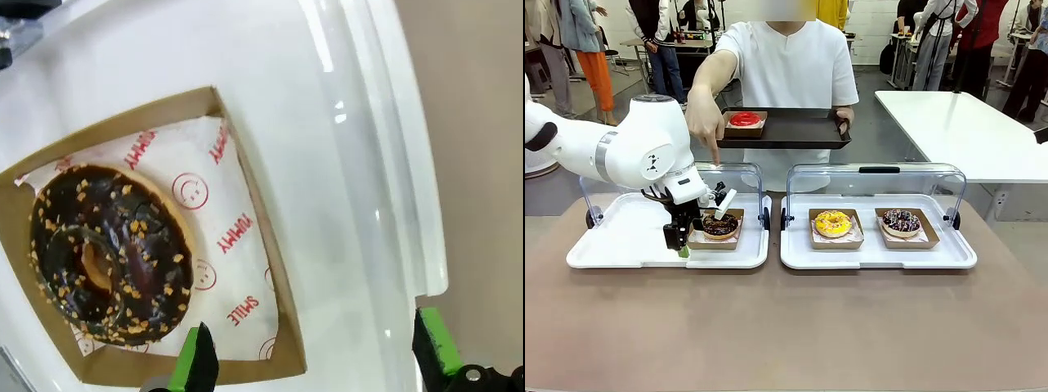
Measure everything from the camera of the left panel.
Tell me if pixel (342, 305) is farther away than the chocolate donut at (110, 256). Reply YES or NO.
YES.
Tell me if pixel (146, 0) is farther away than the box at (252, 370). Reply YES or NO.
NO.
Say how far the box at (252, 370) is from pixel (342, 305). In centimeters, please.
Approx. 5.5 cm.
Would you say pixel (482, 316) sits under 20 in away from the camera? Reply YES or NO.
YES.
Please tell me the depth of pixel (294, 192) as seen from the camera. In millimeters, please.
Approx. 159 mm.
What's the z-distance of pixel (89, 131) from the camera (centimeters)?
Approx. 14.7 cm.
